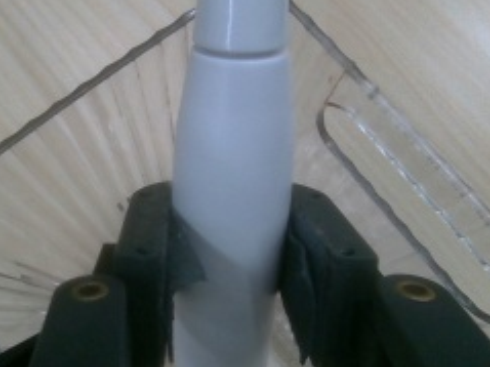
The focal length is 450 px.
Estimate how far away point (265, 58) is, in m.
0.075
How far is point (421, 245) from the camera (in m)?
0.192
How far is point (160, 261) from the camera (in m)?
0.073
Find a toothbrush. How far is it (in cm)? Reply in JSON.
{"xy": [234, 132], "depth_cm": 7.8}
